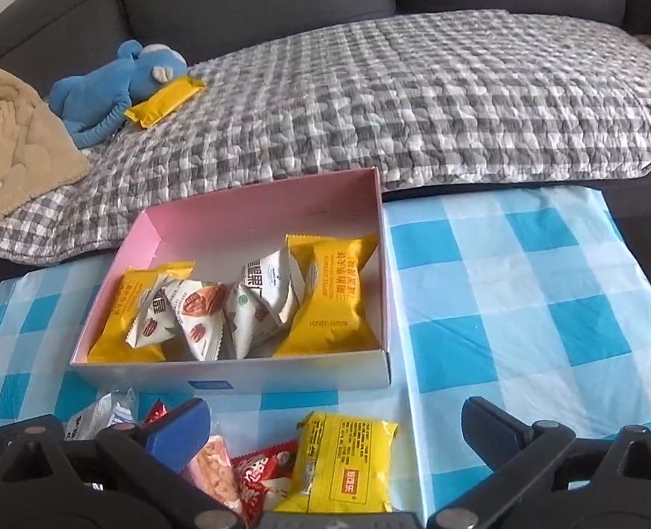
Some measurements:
How much distance separates the camera from pixel (170, 24), in cm? Answer: 72 cm
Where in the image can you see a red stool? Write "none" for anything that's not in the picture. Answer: none
What's the camera's distance to the red packet located at (265, 474), in cm? Write "none" for anything that's not in the picture. Answer: 21 cm
Locate a pink-lined box with one point. Write "none" for anything that's not in the picture. Answer: (251, 209)
Can you see the checked quilt? Answer: yes
